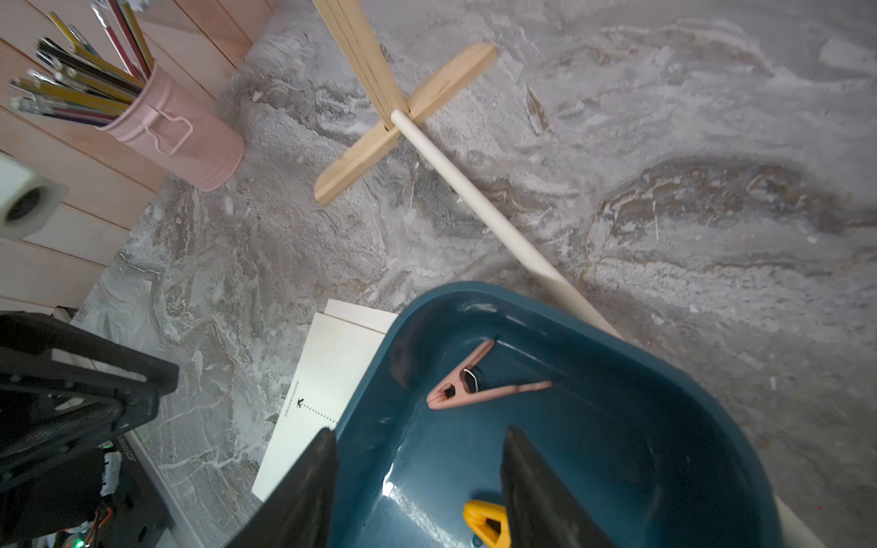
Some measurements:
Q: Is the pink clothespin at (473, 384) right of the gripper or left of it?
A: right
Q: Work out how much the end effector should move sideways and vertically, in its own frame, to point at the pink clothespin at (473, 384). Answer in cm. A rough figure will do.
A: right 3cm, down 7cm
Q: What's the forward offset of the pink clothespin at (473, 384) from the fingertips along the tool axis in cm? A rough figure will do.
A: about 9cm
